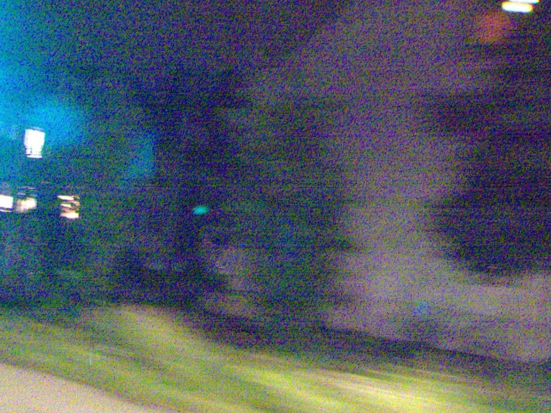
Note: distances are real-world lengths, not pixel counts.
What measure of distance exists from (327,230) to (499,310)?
757 centimetres

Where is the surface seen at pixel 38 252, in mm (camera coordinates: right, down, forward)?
(-5721, 1110, 15345)

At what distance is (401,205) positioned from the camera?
1727 centimetres

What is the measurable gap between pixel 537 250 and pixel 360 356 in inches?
213

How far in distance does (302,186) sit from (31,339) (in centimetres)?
463

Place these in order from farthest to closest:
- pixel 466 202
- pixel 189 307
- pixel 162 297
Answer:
pixel 162 297, pixel 189 307, pixel 466 202

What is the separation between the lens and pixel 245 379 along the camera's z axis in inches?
238

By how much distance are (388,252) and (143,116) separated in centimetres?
865

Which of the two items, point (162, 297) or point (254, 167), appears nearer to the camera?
point (254, 167)

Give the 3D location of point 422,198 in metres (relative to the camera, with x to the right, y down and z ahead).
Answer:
(4.11, -0.22, 16.99)

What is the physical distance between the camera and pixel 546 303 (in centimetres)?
1471

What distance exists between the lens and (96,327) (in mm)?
8325

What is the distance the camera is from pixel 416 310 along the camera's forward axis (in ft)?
54.4

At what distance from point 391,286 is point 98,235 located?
940 centimetres

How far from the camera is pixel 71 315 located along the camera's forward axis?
409 inches

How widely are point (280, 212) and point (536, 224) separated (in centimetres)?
413

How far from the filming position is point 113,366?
254 inches

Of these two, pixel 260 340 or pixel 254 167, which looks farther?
pixel 260 340

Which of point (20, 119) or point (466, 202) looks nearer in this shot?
point (466, 202)

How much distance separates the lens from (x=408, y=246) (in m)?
17.0

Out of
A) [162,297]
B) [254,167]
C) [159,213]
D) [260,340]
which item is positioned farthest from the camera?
[159,213]

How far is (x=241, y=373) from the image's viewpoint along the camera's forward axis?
22.2 ft

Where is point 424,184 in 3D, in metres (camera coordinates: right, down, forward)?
(4.16, -0.59, 16.98)
